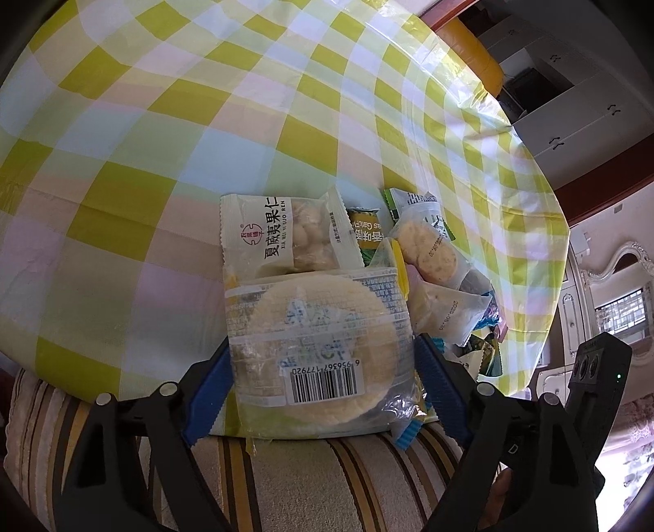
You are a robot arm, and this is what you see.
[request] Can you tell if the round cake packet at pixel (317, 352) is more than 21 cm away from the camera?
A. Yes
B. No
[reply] B
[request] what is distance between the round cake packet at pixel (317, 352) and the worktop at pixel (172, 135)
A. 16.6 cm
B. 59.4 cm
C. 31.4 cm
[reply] A
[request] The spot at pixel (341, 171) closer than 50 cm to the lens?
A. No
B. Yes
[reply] B
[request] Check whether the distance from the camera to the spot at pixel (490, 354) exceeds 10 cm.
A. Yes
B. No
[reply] A
